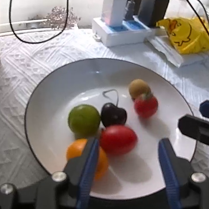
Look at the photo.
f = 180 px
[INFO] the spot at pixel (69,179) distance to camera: 8.1 cm
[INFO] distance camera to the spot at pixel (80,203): 7.2 cm
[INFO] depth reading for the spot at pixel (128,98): 22.4 cm
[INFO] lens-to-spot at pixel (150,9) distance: 30.0 cm
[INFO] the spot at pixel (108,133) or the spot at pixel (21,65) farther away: The spot at pixel (21,65)
